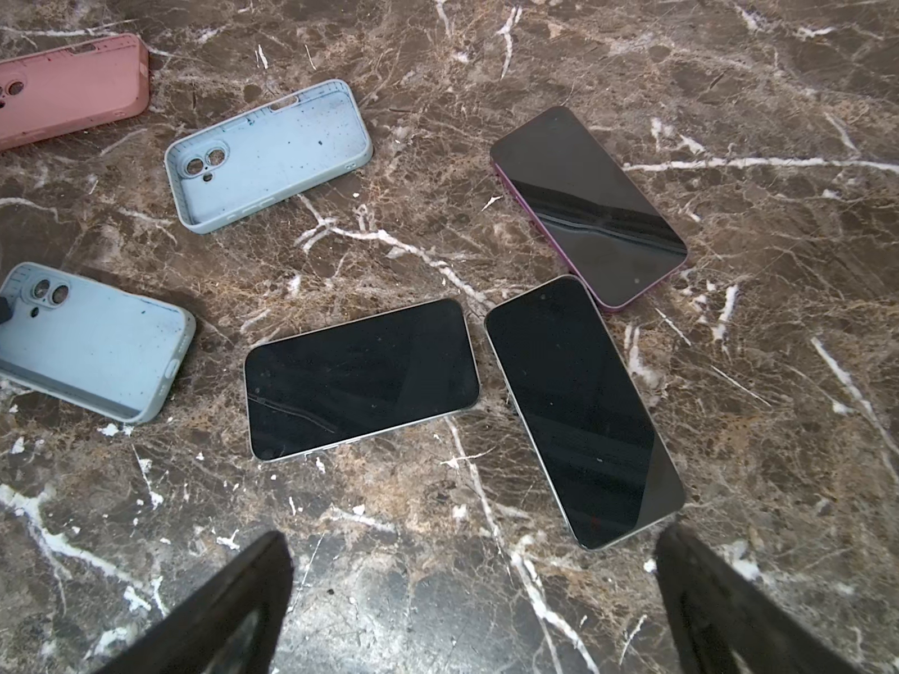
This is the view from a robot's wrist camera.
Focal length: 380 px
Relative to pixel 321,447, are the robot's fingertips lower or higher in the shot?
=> lower
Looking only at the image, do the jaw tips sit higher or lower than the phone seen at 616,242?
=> lower
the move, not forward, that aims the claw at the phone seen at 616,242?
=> right by 9.7 cm, up by 2.6 cm
